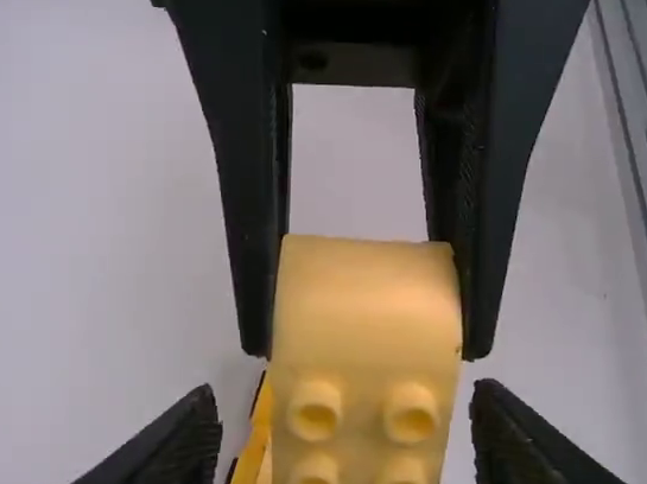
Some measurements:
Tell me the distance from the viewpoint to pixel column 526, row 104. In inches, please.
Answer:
Looks like 2.7 inches.
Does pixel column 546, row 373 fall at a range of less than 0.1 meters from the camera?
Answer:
Nope
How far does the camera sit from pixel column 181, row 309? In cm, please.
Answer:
Its depth is about 30.2 centimeters.
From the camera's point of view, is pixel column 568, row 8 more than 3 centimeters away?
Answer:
Yep
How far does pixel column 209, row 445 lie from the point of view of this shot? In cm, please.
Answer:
Estimated at 8.8 centimeters.
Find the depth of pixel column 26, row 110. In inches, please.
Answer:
The camera is 14.2 inches from pixel column 26, row 110.
